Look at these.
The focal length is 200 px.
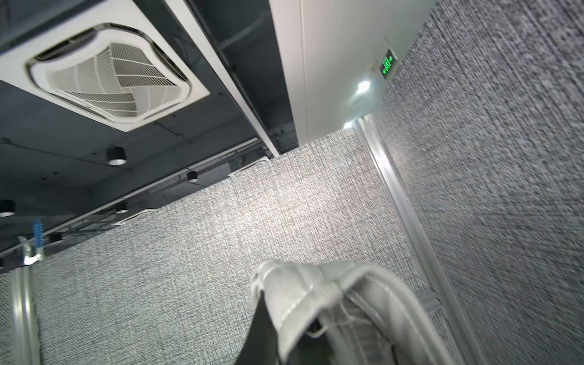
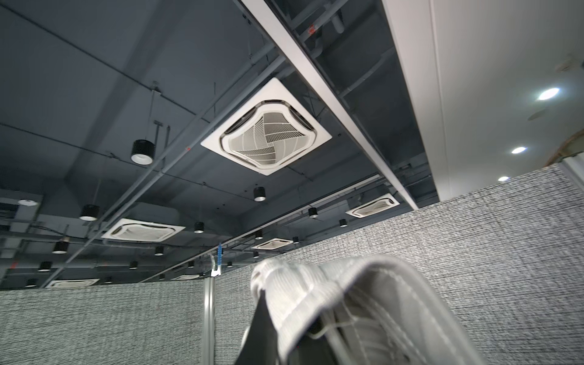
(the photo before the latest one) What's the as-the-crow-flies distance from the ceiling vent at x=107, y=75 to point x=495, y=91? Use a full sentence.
In the real scene, the ceiling vent at x=107, y=75 and point x=495, y=91 are separated by 201.7 cm, point to point.

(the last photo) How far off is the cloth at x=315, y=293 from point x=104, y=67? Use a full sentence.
Measured point to point, point x=104, y=67 and the cloth at x=315, y=293 are 299.7 cm apart.

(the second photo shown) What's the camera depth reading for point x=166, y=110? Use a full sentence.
The photo places point x=166, y=110 at a depth of 264.5 cm.

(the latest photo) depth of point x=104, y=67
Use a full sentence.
The camera is separated from point x=104, y=67 by 212.9 cm.

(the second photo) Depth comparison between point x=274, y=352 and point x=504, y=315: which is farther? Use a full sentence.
For point x=274, y=352 versus point x=504, y=315, the deeper object is point x=504, y=315.

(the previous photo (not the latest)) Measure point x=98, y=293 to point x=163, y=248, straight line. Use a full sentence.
From point x=98, y=293 to point x=163, y=248 it is 25.9 cm.

